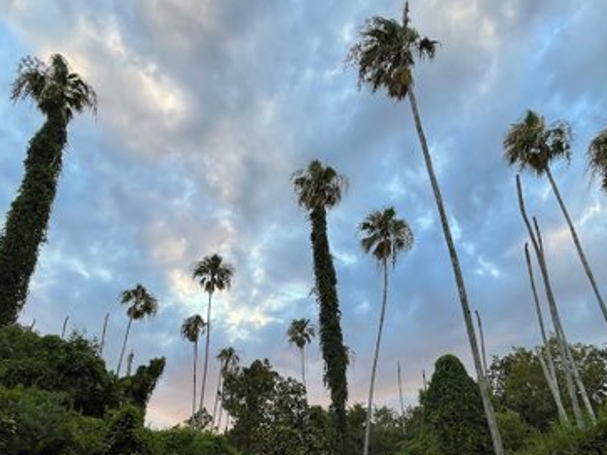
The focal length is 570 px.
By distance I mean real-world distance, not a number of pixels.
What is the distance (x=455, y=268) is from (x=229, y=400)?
3249cm

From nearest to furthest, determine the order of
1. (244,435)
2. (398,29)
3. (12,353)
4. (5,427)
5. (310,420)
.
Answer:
(5,427) < (12,353) < (398,29) < (310,420) < (244,435)

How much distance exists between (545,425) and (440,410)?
2066 cm

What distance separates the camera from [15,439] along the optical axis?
1158cm

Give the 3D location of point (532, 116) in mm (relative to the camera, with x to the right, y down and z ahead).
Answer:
(9967, -4820, 25219)

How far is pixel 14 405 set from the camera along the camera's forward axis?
12.4 meters

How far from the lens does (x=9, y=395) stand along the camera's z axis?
41.7 ft

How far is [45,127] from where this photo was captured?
26.4m

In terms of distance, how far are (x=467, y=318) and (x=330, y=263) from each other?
1487cm

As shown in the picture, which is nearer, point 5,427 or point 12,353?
point 5,427

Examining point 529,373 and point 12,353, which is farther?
point 529,373

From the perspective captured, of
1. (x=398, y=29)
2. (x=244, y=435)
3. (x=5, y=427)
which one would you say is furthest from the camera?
(x=244, y=435)

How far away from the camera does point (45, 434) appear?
12.4 metres

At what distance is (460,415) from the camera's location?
78.7ft

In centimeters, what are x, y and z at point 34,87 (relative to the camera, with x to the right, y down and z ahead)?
(-1264, -653, 2683)

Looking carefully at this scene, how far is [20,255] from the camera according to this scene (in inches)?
922

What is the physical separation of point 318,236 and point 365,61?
13787mm

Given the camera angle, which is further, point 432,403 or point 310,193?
point 310,193

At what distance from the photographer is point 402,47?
21897mm

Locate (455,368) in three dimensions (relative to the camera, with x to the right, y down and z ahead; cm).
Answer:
(682, 636, 2547)

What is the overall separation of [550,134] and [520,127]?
1322 millimetres

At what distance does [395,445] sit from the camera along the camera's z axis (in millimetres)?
49168

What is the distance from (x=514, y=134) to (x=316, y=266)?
525 inches
